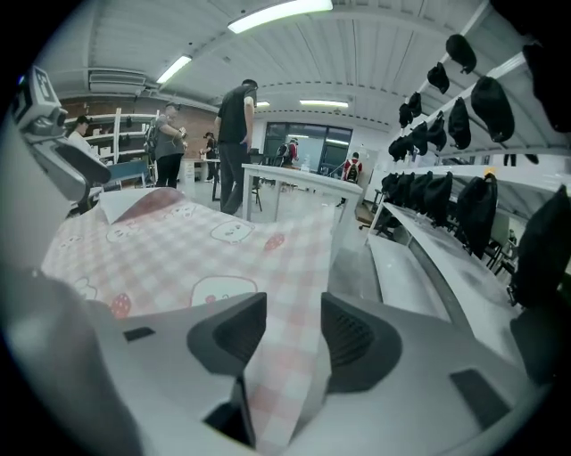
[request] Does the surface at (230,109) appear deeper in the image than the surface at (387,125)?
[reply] Nope.
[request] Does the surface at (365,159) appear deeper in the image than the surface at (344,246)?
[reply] Yep.
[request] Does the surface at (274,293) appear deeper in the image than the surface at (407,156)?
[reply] Nope.
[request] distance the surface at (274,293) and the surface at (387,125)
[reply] About 534.0 cm.
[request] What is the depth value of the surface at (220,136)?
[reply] About 112.3 cm.
